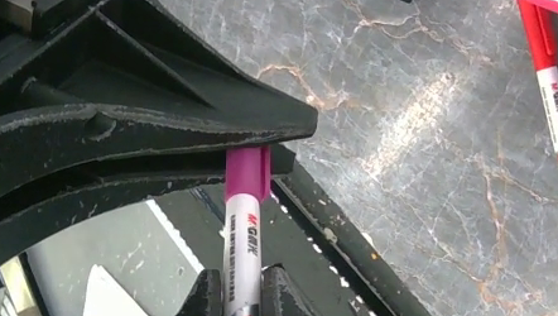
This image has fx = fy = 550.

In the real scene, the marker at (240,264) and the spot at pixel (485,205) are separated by 24.5 cm, point to point.
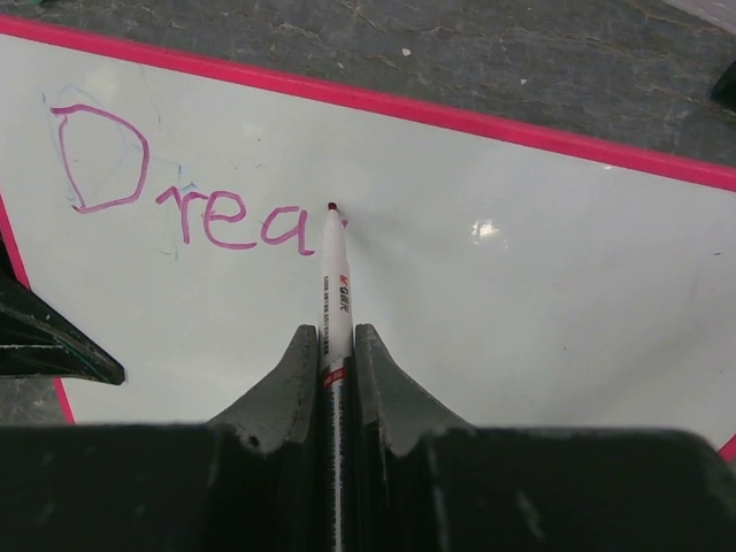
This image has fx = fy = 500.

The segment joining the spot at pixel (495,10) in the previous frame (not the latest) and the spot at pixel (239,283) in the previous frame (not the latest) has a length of 26.2 cm.
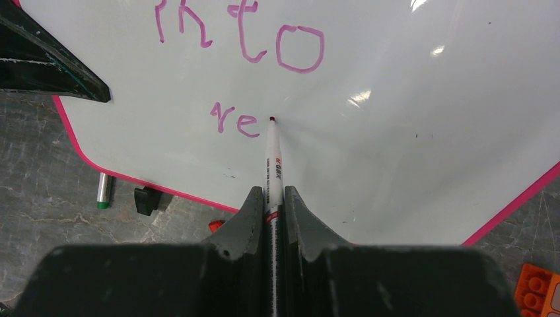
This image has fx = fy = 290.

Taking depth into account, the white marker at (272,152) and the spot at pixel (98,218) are 23.2 cm apart.
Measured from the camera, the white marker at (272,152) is 15.7 cm away.
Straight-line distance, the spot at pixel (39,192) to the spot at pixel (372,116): 33.1 cm.
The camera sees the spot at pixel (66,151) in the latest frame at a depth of 29.4 cm.
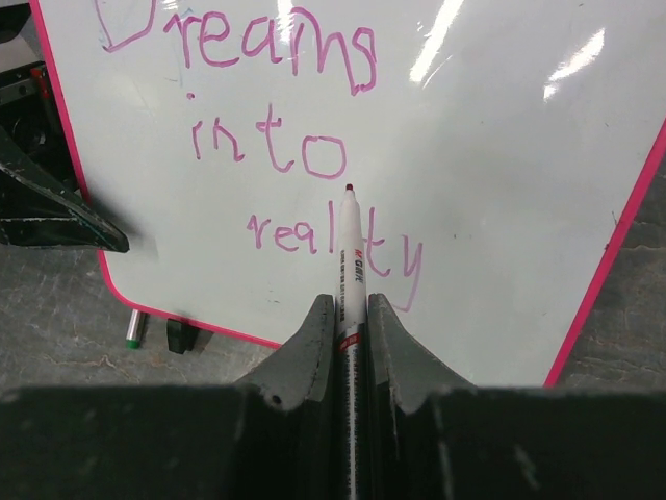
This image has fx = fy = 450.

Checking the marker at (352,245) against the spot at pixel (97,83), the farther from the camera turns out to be the spot at pixel (97,83).
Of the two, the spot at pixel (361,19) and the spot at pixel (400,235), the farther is the spot at pixel (400,235).
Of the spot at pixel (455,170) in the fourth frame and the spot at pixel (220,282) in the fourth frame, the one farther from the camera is the spot at pixel (220,282) in the fourth frame.
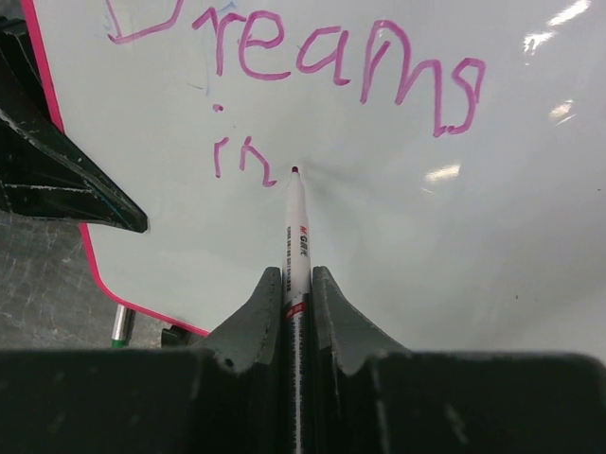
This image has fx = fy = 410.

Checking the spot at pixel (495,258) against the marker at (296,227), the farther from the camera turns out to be the spot at pixel (495,258).
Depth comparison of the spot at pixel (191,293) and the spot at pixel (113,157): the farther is the spot at pixel (191,293).
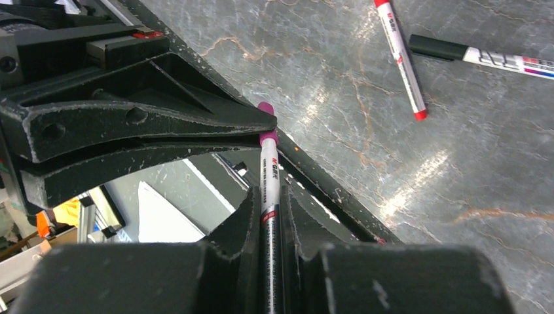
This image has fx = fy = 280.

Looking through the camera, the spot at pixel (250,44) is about 32.4 cm away.
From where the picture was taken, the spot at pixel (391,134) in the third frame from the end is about 23.9 cm away.
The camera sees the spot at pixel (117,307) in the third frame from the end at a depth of 41.0 cm.
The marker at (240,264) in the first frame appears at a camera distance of 13.3 cm.
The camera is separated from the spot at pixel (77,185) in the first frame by 15.5 cm.
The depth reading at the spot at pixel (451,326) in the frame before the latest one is 23.0 cm.
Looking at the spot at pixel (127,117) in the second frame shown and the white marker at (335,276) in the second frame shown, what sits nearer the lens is the white marker at (335,276) in the second frame shown.
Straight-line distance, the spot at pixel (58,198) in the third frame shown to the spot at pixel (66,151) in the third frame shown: 4.9 cm.
